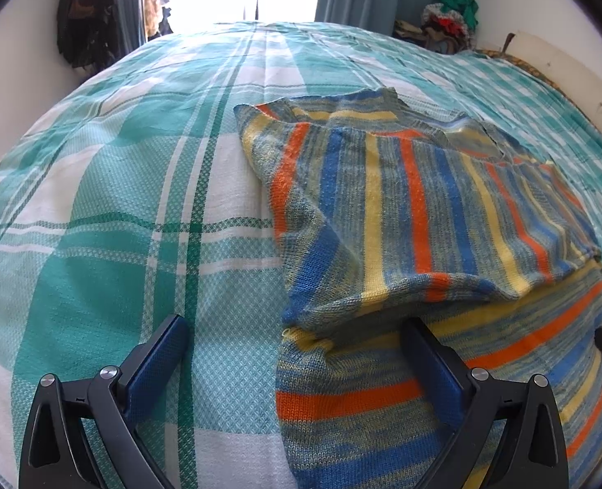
How far does the surface at column 177, row 148 lie from the point of view of this shot?
Answer:
146 mm
How far does the surface at column 172, row 369 lie from the point of view of this shot?
Answer:
75 mm
How far does the surface at column 335, row 54 lie from the point of view of this shot?
Answer:
358 mm
